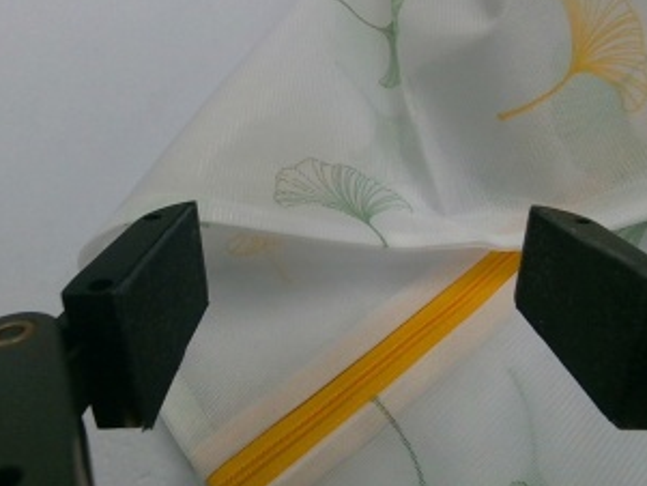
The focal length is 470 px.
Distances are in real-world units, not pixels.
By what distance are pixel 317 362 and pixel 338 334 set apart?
12mm

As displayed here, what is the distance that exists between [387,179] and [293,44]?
0.09 m

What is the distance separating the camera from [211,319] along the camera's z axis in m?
0.17

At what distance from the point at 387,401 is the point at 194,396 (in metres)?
0.06

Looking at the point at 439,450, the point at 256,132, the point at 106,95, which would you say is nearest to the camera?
the point at 439,450

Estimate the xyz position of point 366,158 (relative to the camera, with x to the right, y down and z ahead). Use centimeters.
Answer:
(1.8, -3.6, 20.0)

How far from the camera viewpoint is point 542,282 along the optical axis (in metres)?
0.10

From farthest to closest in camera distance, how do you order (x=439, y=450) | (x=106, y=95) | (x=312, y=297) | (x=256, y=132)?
1. (x=106, y=95)
2. (x=256, y=132)
3. (x=312, y=297)
4. (x=439, y=450)

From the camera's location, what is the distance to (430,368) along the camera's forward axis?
147 millimetres

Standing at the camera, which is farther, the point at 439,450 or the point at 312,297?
the point at 312,297

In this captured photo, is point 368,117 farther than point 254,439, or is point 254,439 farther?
point 368,117

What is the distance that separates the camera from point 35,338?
71 millimetres

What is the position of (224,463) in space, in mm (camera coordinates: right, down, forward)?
(-31, 68, 144)

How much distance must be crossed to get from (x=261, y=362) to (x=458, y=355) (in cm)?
6.6

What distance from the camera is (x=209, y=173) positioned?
197mm

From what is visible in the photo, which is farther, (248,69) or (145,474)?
(248,69)

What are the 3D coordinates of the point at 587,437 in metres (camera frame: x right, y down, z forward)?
(0.077, 0.056, 0.132)

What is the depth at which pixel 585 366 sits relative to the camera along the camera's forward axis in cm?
8.4

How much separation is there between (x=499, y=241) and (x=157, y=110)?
165 mm

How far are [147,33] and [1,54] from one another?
0.08 meters

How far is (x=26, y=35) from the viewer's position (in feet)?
0.85

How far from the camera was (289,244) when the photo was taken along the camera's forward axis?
179 millimetres

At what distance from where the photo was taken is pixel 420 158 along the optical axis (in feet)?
0.65
